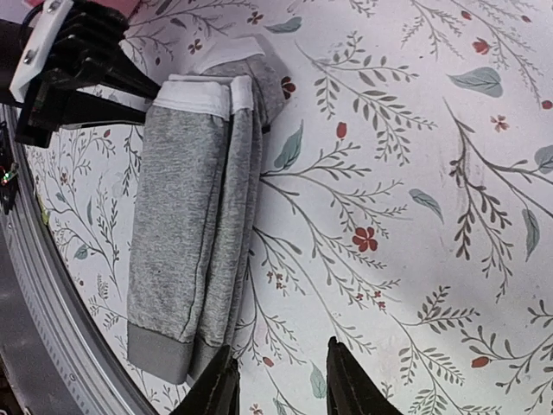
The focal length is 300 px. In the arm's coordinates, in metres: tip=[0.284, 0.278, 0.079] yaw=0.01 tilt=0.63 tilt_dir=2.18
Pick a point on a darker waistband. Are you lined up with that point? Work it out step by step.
Darker waistband: at (160, 350)
Going straight down, the gripper lands at: (330, 304)
Error right in the picture: about -0.102 m
Error up in the picture: about -0.035 m
Picture right, in the arm's axes = (cos(yaw), sin(yaw)) = (cos(0.01), sin(0.01)) = (1.000, 0.010)
Picture up, in the arm's axes = (-sin(yaw), cos(yaw)) = (-0.010, 1.000)
Move = error right * picture right + error up * picture up = -0.102 * (1.000, 0.010) + (-0.035) * (-0.010, 1.000) = (-0.102, -0.036) m
Target = tip + move = (0.284, 0.278) + (-0.102, -0.036) = (0.182, 0.242) m
Length of the move = sqrt((-0.102)^2 + (-0.036)^2) = 0.108 m
Lined up (within 0.02 m)? 0.108 >= 0.02, so no
